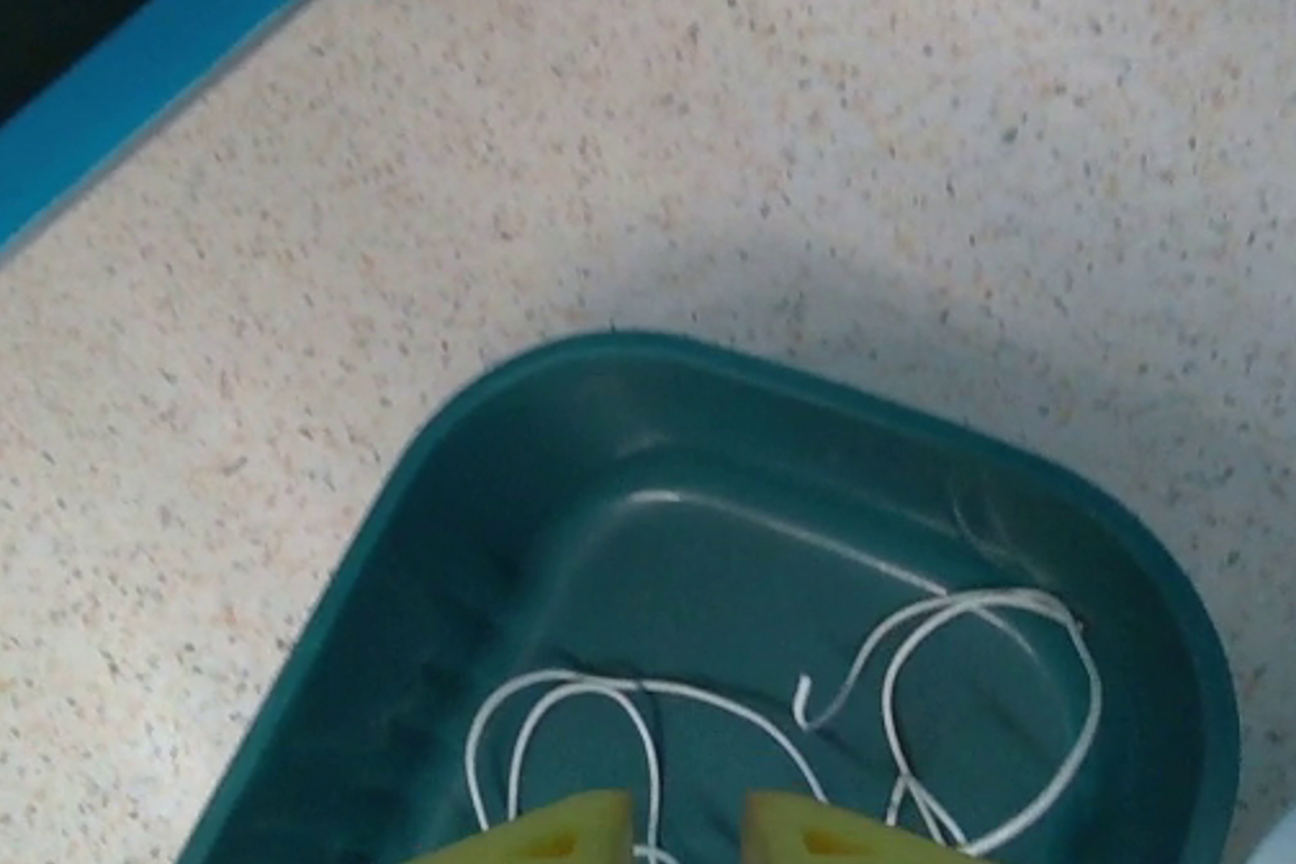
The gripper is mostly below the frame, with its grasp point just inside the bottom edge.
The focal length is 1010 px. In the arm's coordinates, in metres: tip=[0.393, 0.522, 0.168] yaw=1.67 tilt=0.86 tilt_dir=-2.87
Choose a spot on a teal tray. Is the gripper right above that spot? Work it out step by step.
Teal tray: pixel (338, 615)
Where the gripper would land: (817, 858)
Gap right in the image ≈ -0.087 m
Gap up in the image ≈ 0.046 m
Image right, in the arm's axes = (cos(yaw), sin(yaw)) = (cos(1.67), sin(1.67)) = (-0.099, 0.995)
Image up, in the arm's axes = (-sin(yaw), cos(yaw)) = (-0.995, -0.099)
Move = gap right * image right + gap up * image up = -0.087 * (-0.099, 0.995) + 0.046 * (-0.995, -0.099) = (-0.037, -0.091) m
Target = tip + move = (0.393, 0.522) + (-0.037, -0.091) = (0.356, 0.431) m
Distance to move = sqrt((-0.037)^2 + (-0.091)^2) = 0.098 m
Lined up (within 0.02 m)? 0.098 >= 0.02, so no
